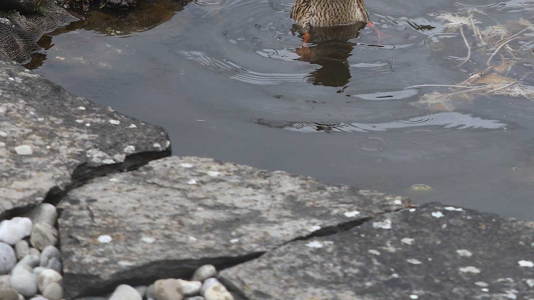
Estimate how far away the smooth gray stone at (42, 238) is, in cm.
612.9
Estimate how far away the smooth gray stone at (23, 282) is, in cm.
568.4
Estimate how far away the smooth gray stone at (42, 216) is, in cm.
639.8
